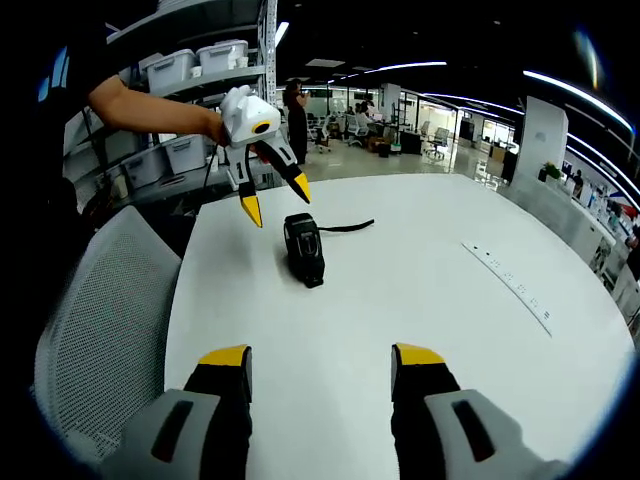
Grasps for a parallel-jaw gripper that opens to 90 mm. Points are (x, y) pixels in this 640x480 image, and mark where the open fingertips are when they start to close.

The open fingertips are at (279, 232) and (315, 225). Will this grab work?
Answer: No

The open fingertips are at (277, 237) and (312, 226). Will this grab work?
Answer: No

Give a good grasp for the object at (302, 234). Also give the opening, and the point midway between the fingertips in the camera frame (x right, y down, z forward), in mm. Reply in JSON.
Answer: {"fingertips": [[284, 249], [324, 237]], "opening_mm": 63, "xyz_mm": [-27, -6, 308]}

